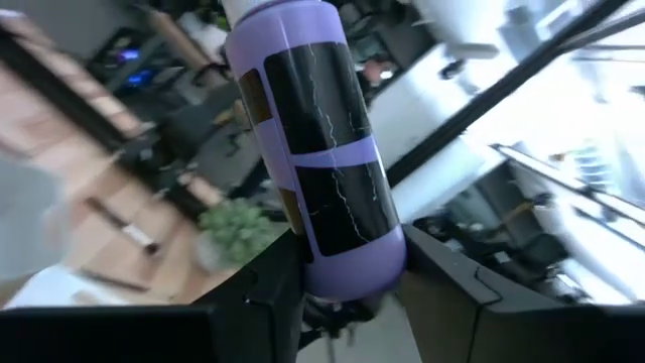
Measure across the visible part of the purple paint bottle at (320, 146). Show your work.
True size ≈ 3.1 cm
Edges: (265, 163), (371, 131)
Size in pixels = sqrt((371 - 265)^2 + (163 - 131)^2) = 111 px
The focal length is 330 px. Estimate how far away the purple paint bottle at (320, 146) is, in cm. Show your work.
Distance from the camera = focal length * true size / size in pixels = 330 * 3.1 / 111 = 9.2 cm
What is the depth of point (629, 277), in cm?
337.2
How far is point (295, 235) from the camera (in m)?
0.093
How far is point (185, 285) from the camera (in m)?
0.569
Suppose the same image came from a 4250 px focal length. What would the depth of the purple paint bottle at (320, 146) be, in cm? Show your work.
Distance from the camera = focal length * true size / size in pixels = 4250 * 3.1 / 111 = 118.7 cm
